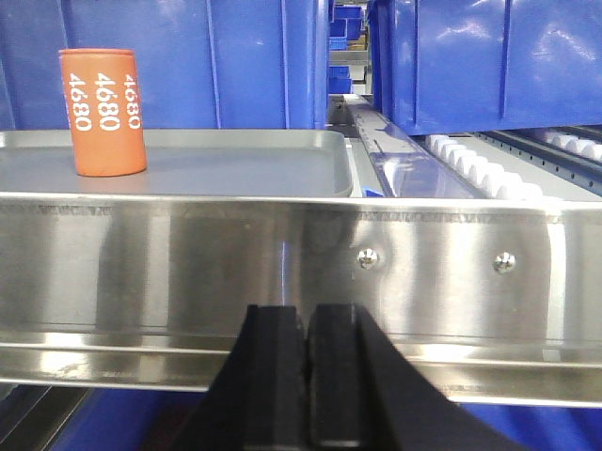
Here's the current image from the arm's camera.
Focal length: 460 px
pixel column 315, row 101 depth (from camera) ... 45.3 cm.
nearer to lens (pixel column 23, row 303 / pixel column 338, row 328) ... Pixel column 338, row 328.
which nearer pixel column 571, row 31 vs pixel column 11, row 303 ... Pixel column 11, row 303.
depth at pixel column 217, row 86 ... 43.9 cm.
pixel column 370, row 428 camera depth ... 7.6 cm.
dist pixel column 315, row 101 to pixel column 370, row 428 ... 40.3 cm.
